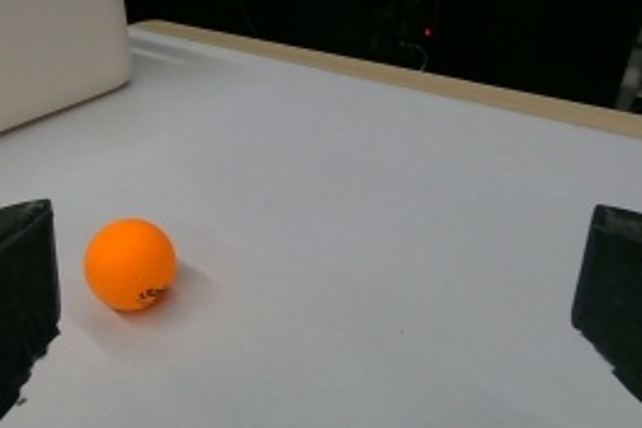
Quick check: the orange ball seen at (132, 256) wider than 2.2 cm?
Yes

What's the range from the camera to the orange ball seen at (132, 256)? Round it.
Around 22 cm

